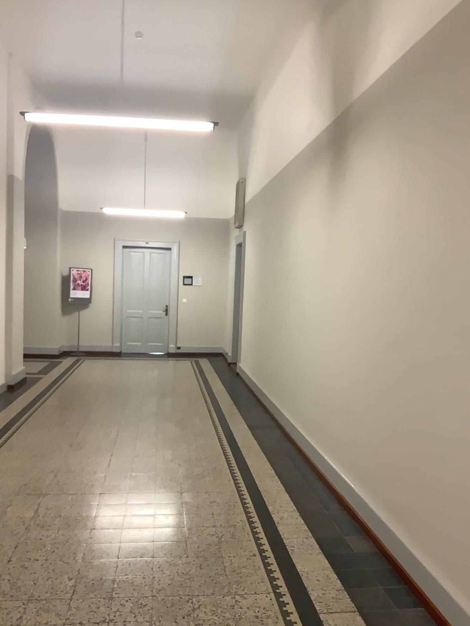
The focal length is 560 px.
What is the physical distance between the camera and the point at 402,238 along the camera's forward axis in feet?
11.0

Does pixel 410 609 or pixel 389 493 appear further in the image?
pixel 389 493

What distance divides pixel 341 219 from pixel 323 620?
2885 mm

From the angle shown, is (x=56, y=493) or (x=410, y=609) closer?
(x=410, y=609)

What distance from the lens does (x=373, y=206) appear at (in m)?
3.82

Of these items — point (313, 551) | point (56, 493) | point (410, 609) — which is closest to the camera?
point (410, 609)

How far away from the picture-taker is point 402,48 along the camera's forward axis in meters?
3.44

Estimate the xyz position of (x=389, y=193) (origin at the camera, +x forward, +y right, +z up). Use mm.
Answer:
(3547, 969, 752)

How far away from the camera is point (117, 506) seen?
12.7ft

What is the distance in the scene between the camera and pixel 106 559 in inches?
124

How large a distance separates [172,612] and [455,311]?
1970 mm

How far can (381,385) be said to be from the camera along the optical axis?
11.7ft

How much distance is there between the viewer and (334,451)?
14.8ft

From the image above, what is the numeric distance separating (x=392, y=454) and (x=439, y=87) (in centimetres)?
206

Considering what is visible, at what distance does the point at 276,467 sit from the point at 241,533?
1394 mm

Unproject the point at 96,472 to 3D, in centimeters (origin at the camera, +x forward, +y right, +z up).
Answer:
(453, -111, -129)

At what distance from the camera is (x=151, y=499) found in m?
4.04

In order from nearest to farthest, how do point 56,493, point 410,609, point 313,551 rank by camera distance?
point 410,609 < point 313,551 < point 56,493

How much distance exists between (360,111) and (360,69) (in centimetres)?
32

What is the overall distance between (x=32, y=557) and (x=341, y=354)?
8.35 feet

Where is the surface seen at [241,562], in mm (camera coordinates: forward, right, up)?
(3184, 38, -1409)

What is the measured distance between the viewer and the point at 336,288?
4.57m
